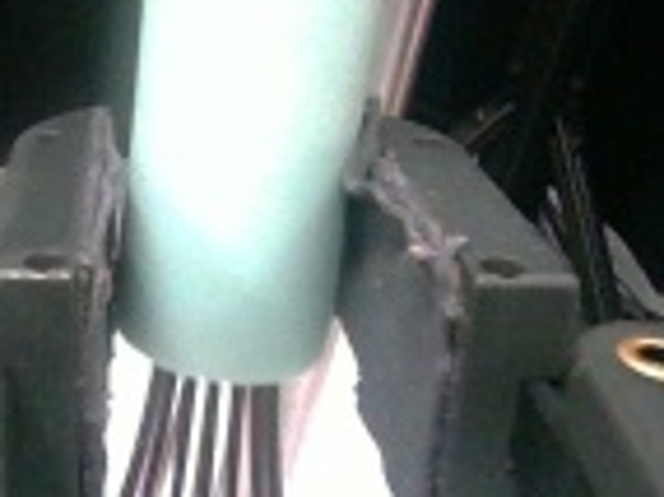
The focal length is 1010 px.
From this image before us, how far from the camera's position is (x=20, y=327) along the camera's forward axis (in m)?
0.07

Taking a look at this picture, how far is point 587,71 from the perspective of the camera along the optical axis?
155.6 cm

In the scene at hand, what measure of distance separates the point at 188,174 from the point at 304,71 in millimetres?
14

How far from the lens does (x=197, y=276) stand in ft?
0.32

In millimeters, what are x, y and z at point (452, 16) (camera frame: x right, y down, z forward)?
(169, -337, 1496)

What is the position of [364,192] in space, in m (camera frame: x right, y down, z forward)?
(0.003, -0.005, 0.095)

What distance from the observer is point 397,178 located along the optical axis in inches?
3.66

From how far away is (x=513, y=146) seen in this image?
1597 mm

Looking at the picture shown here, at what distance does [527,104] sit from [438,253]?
4.952ft

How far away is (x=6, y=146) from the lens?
53.83 inches

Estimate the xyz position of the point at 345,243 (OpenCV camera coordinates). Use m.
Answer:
(0.001, -0.001, 0.102)

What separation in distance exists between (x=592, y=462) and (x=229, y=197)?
0.04 meters

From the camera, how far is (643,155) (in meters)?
1.56

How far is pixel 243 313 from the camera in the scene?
0.322ft

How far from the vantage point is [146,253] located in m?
0.10
